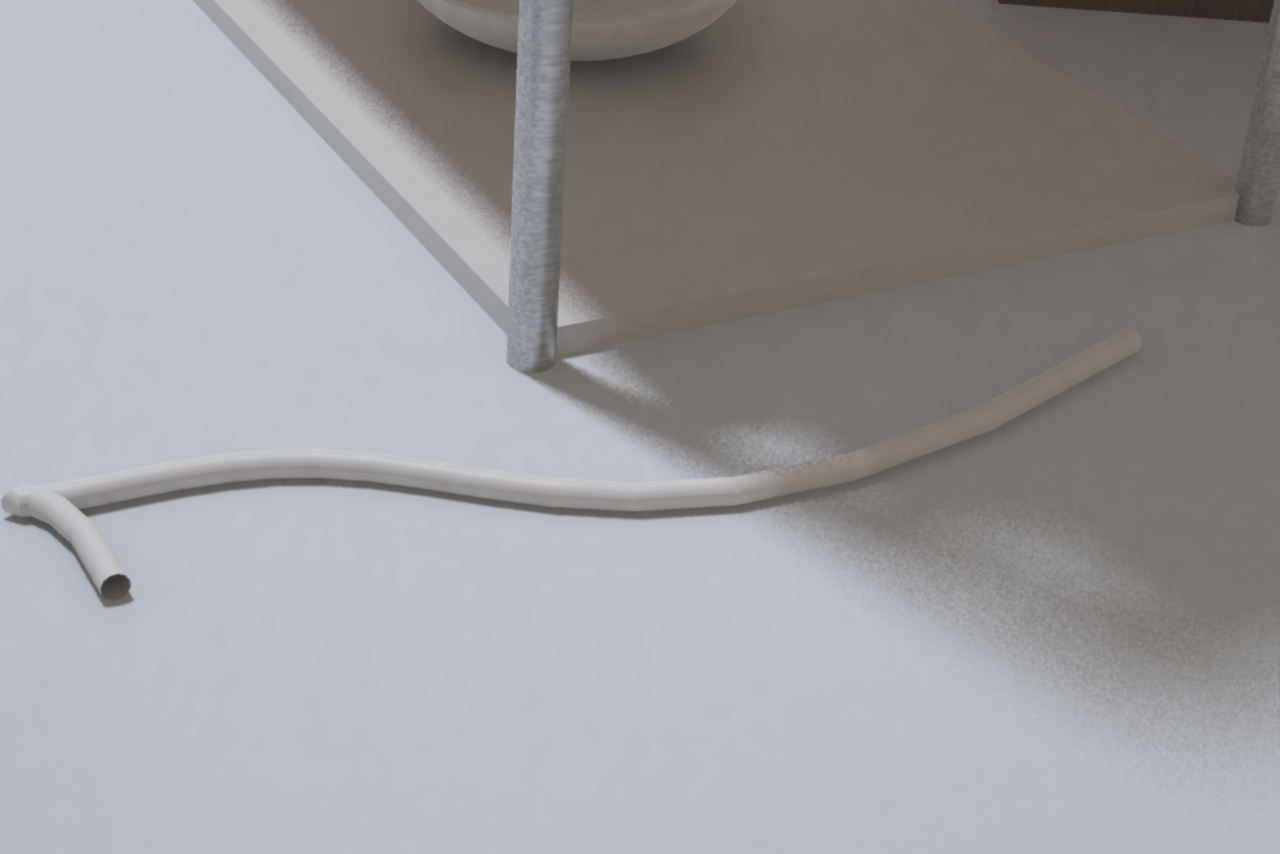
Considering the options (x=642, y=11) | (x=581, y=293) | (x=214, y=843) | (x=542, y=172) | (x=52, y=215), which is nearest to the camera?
(x=214, y=843)

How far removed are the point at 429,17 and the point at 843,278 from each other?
199 mm

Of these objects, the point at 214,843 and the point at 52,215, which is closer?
the point at 214,843

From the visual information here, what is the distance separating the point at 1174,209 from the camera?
0.638m

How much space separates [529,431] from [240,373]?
0.071 m

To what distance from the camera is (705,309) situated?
1.890ft

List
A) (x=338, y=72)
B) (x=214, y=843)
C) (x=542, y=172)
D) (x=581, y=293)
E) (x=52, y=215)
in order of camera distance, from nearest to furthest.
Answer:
(x=214, y=843) < (x=542, y=172) < (x=581, y=293) < (x=52, y=215) < (x=338, y=72)

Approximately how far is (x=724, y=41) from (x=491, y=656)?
0.320m

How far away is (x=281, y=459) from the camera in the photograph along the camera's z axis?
0.503m

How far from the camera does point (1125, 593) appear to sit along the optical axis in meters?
0.488

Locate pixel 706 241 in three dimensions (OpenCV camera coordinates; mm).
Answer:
(17, -48, 602)

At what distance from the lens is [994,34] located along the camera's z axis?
743 mm

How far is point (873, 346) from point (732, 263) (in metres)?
0.044

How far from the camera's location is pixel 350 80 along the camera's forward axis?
0.679 meters

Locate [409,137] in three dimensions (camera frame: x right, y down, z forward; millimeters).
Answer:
(-64, -81, 647)

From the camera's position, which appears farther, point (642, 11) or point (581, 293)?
point (642, 11)

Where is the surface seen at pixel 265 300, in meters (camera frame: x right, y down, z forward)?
(-0.093, -0.031, 0.576)

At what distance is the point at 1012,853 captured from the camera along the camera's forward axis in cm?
41.5

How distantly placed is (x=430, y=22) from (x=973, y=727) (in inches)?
14.04

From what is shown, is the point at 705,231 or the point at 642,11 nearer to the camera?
the point at 705,231

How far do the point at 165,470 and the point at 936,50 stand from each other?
32.9 centimetres

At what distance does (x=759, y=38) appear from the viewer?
0.728 metres

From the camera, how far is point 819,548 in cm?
49.6
